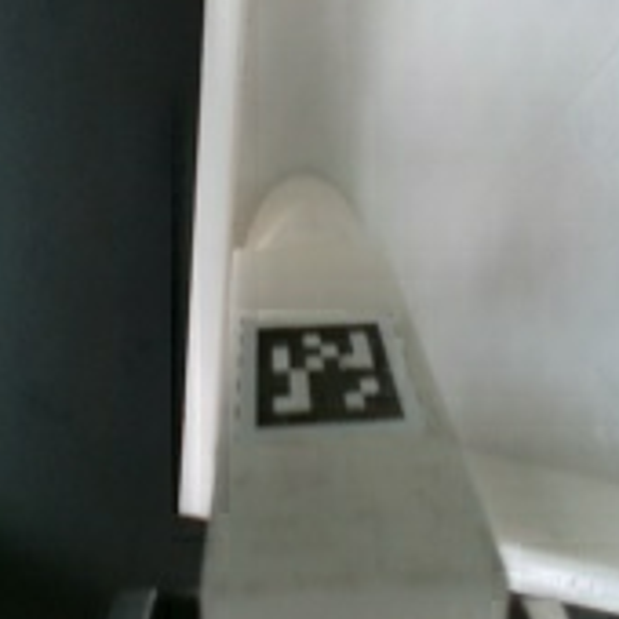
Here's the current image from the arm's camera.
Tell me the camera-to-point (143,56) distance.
Approximately 134mm.
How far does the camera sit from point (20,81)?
Approximately 134mm.
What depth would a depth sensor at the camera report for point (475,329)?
Approximately 150mm.
